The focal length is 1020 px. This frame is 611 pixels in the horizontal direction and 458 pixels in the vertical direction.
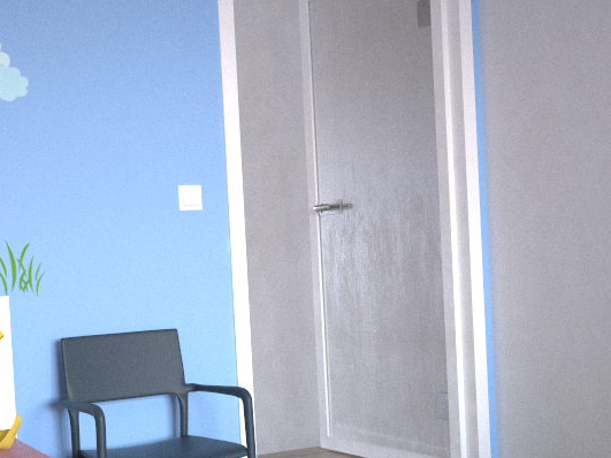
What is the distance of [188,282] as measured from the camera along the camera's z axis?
10.7 feet

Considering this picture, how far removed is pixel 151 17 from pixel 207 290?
888 mm

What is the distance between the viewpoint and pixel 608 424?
340 cm

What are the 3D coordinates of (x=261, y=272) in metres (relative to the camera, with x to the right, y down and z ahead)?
(-0.24, 0.23, 5.47)

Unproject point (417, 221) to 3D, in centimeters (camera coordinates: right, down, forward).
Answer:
(43, -3, 406)

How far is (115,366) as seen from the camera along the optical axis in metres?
3.06

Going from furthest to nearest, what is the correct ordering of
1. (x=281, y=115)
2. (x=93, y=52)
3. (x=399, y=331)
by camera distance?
1. (x=281, y=115)
2. (x=399, y=331)
3. (x=93, y=52)

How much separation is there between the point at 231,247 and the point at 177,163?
0.33 meters

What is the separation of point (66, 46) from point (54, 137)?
0.93 ft

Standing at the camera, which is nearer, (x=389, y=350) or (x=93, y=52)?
(x=93, y=52)

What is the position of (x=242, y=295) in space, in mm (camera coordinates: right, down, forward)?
(-209, 218, 3355)

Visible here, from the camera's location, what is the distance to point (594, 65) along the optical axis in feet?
11.3

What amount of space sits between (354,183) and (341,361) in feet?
2.58

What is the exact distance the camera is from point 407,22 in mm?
4084

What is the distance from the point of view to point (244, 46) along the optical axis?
5.56m

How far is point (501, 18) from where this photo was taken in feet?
12.5

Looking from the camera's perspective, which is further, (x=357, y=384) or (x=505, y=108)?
(x=357, y=384)

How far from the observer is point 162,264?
10.6ft

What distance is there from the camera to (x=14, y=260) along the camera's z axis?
2991 millimetres

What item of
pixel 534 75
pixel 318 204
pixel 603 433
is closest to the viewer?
pixel 603 433

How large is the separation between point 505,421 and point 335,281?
104 cm

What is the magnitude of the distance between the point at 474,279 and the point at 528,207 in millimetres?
335

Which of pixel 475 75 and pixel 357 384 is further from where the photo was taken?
pixel 357 384
